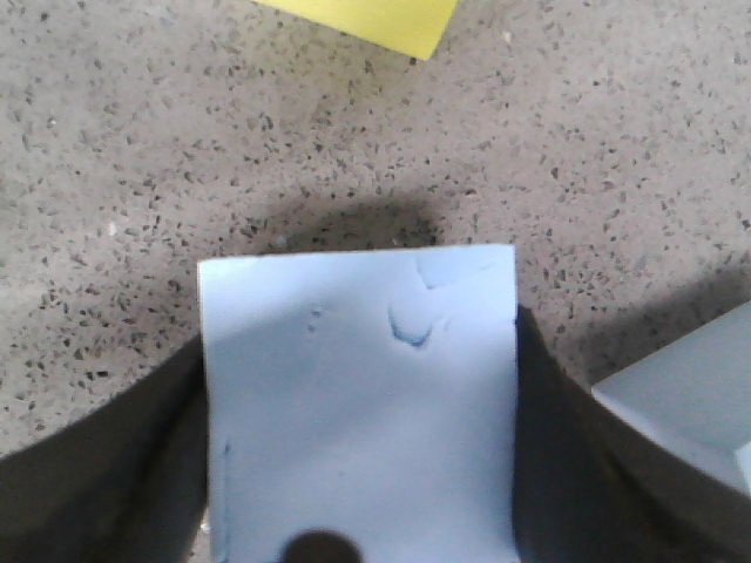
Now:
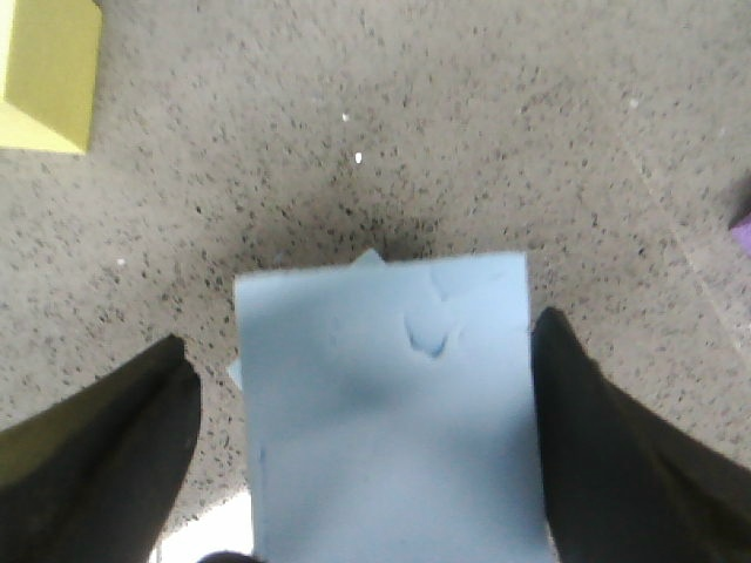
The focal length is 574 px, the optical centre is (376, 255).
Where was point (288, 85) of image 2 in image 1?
[707, 30]
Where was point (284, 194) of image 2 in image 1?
[671, 178]
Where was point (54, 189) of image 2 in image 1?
[377, 97]
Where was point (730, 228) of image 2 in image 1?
out of view
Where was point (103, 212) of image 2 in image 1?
[434, 146]
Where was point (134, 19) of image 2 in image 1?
out of view
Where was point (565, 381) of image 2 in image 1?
on the gripper
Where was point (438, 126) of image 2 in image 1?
out of view
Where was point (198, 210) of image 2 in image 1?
[556, 173]
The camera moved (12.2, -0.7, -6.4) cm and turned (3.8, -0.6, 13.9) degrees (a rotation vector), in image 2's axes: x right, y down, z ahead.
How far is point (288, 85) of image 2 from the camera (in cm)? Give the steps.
In image 1: (707, 30)
Lens distortion: small
With the camera's turn undone = (707, 30) rotated by (-3.8, 0.6, -13.9) degrees = (648, 0)
Shift in x = 648 − 288 = 360 px
Pixels from centre = 648 − 376 = 272 px
Depth = (focal length × move right − pixels from centre × move ahead) / shift = (574 × 12.2 − 272 × (-6.4)) / 360 = (7002.8 − (-1740.8)) / 360 = 8743.6 / 360 = 24.3 cm
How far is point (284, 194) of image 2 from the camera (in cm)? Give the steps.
In image 1: (671, 178)
Lens distortion: small
With the camera's turn undone = (671, 178) rotated by (-3.8, 0.6, -13.9) degrees = (653, 147)
Shift in x = 653 − 284 = 369 px
Pixels from centre = 653 − 376 = 277 px
Depth = (focal length × move right − pixels from centre × move ahead) / shift = (574 × 12.2 − 277 × (-6.4)) / 369 = (7002.8 − (-1772.8)) / 369 = 8775.6 / 369 = 23.8 cm
